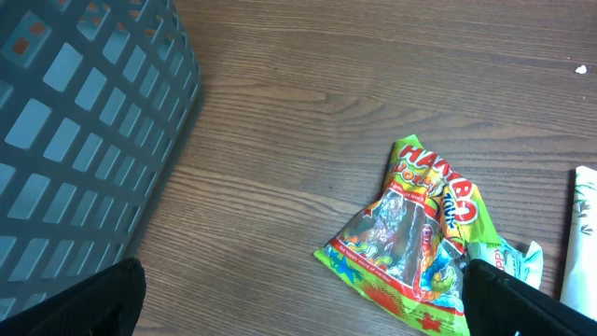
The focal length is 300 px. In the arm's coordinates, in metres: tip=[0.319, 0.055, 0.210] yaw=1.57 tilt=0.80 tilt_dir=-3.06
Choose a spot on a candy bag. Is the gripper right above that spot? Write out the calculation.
Candy bag: pixel (395, 253)
Where the gripper would land: (315, 275)
Gap right in the picture ≈ 0.071 m
Gap up in the picture ≈ 0.019 m
Picture right, in the arm's axes = (cos(yaw), sin(yaw)) = (cos(1.57), sin(1.57)) = (0.001, 1.000)
Picture up, in the arm's axes = (-sin(yaw), cos(yaw)) = (-1.000, 0.001)
Move = gap right × picture right + gap up × picture up = 0.071 × (0.001, 1.000) + 0.019 × (-1.000, 0.001) = (-0.019, 0.071) m
Target = tip + move = (0.319, 0.055) + (-0.019, 0.071) = (0.300, 0.126) m
Distance to move = √((-0.019)² + 0.071²) = 0.073 m
Lined up (within 0.02 m)? 0.073 ≥ 0.02, so no
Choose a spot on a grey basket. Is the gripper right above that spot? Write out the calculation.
Grey basket: pixel (100, 74)
Where the gripper would land: (315, 275)
Gap right in the picture ≈ -0.136 m
Gap up in the picture ≈ 0.123 m
Picture right, in the arm's axes = (cos(yaw), sin(yaw)) = (cos(1.57), sin(1.57)) = (0.001, 1.000)
Picture up, in the arm's axes = (-sin(yaw), cos(yaw)) = (-1.000, 0.001)
Move = gap right × picture right + gap up × picture up = -0.136 × (0.001, 1.000) + 0.123 × (-1.000, 0.001) = (-0.123, -0.136) m
Target = tip + move = (0.319, 0.055) + (-0.123, -0.136) = (0.196, -0.081) m
Distance to move = √((-0.123)² + (-0.136)²) = 0.183 m
Lined up (within 0.02 m)? 0.183 ≥ 0.02, so no
